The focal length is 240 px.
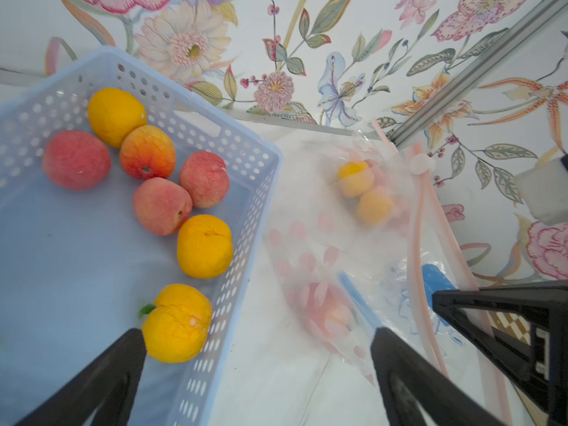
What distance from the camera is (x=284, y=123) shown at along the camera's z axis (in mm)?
535

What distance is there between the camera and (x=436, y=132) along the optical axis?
720 mm

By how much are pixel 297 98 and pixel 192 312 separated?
473 mm

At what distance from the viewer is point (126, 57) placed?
0.869 feet

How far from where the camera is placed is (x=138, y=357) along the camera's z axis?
8.8 centimetres

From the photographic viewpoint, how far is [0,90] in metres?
0.251

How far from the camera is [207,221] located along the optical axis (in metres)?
0.255

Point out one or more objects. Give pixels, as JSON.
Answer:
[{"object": "basket", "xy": [254, 192]}]

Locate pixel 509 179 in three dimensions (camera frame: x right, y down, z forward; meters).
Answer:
(0.515, -0.074, 0.607)

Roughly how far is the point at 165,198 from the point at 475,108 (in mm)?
765

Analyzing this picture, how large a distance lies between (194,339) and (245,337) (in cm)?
9.2

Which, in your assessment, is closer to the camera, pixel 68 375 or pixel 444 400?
pixel 444 400

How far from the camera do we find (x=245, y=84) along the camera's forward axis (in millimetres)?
450

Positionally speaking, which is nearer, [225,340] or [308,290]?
[225,340]

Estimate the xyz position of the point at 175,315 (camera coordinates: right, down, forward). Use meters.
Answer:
(-0.092, 0.080, 0.194)

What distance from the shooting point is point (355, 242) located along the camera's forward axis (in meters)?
0.449

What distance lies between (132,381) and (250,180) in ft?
0.993

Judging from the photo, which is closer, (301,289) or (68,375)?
(68,375)
